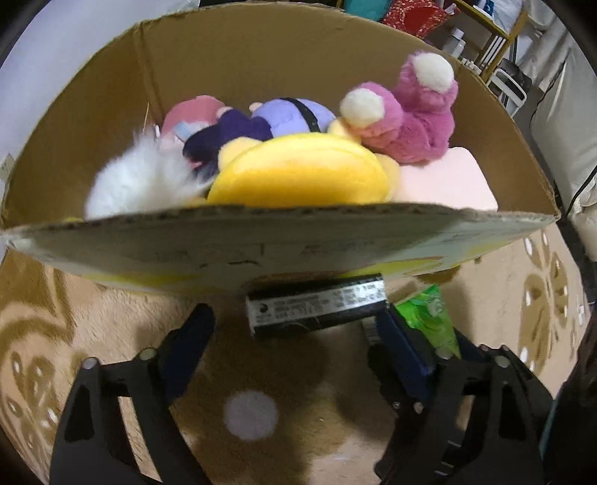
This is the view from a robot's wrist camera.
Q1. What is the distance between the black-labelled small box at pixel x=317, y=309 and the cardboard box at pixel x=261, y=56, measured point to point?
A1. 16cm

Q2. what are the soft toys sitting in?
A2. the soft toys are in a cardboard box.

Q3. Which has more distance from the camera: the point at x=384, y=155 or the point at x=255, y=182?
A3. the point at x=384, y=155

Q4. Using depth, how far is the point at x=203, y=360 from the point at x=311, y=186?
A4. 11cm

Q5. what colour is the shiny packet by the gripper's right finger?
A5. the shiny packet is bright green.

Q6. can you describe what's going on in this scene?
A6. a black two-fingered gripper is reaching over a patterned tan and brown surface, with a dark item with a pale printed label and a shiny packet near its fingers. just beyond them is an open container full of plush toys. some household clutter is visible in the background.

